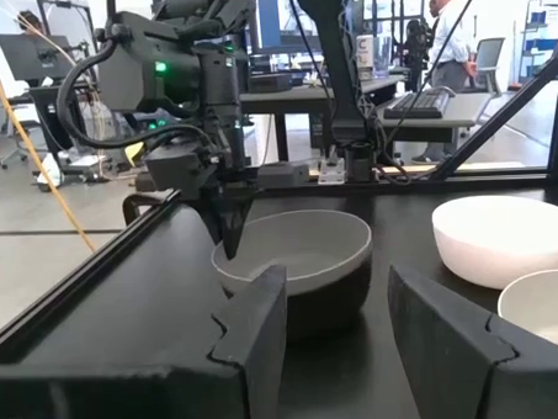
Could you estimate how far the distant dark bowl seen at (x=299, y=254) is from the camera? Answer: 0.465 meters
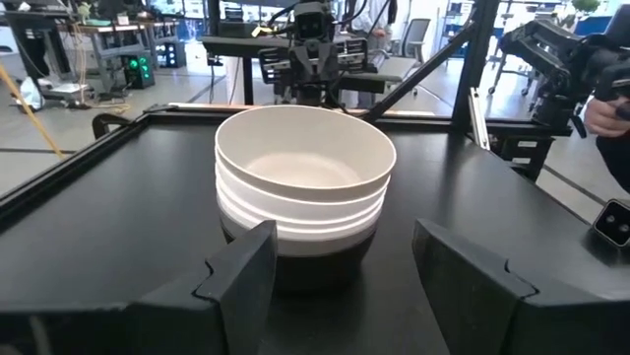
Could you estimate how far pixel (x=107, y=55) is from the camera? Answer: 4.378 meters
